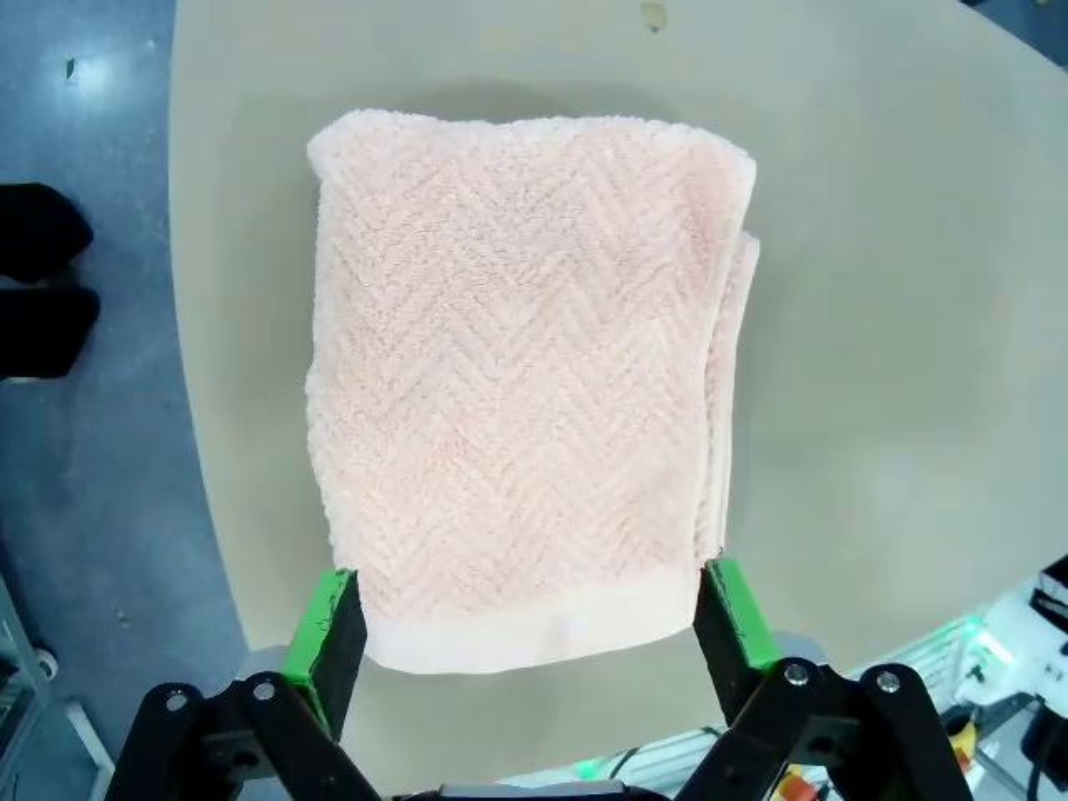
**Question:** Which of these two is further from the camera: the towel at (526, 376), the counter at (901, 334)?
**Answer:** counter

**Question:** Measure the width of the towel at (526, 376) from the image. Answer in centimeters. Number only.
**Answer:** 19.0

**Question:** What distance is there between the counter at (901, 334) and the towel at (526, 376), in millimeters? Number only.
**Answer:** 306

